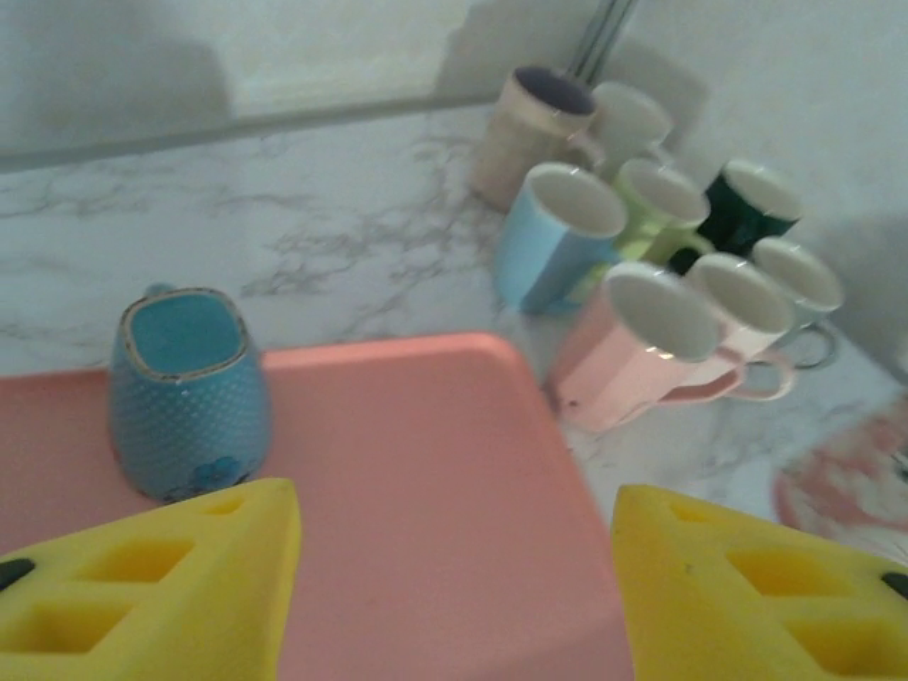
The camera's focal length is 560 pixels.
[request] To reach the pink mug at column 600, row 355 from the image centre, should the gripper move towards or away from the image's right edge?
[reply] Towards
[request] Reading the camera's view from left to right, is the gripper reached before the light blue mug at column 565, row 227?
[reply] Yes
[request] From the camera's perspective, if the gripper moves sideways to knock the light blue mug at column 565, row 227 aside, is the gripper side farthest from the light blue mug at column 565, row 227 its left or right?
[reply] Left
